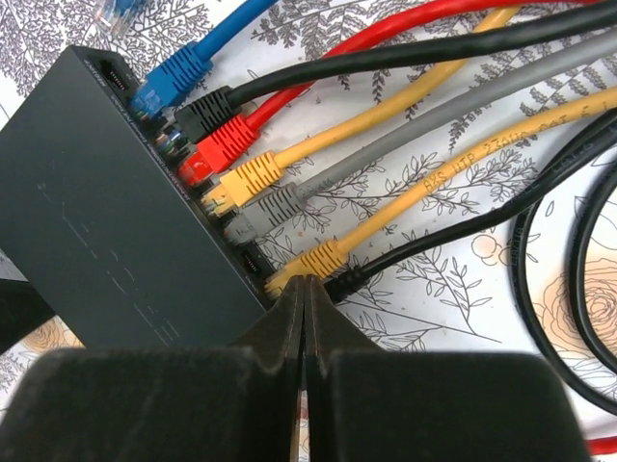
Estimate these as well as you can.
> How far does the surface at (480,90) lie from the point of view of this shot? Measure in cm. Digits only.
11
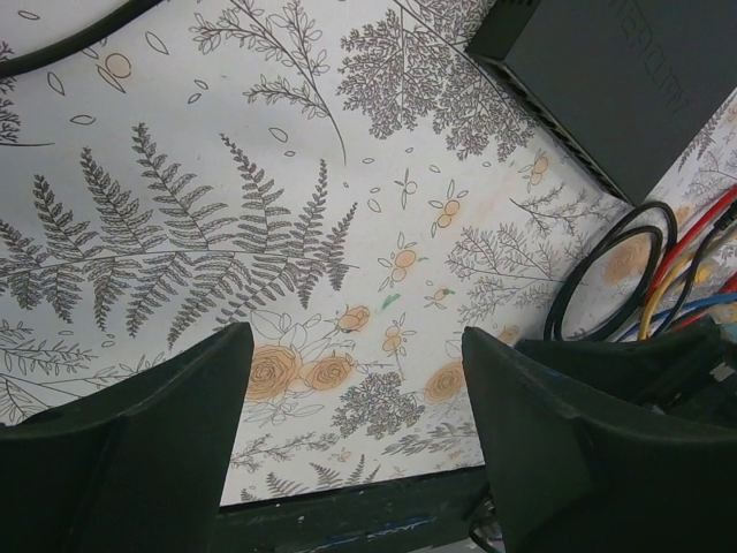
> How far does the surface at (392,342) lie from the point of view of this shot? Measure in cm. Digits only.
28
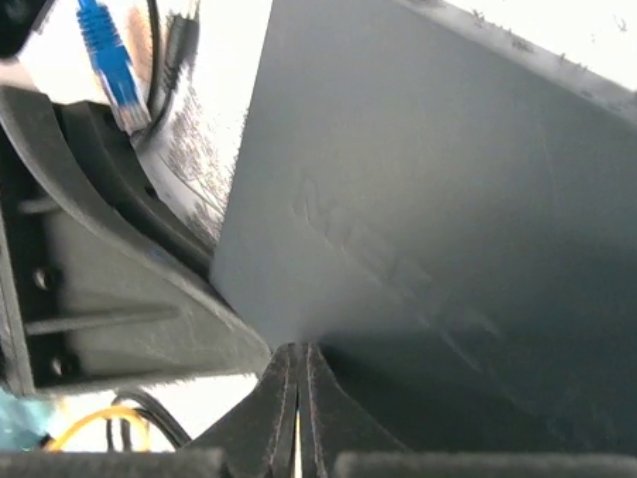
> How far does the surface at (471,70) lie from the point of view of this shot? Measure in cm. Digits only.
10
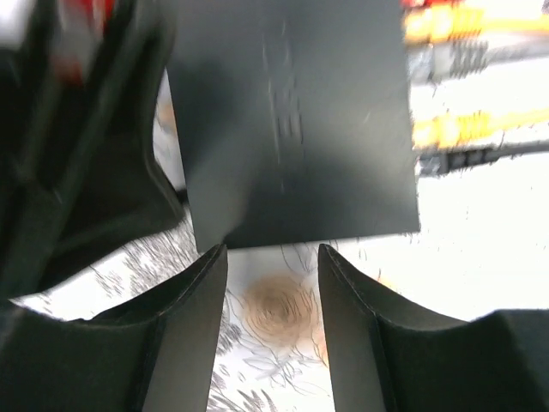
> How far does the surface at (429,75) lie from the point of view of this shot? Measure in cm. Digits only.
15
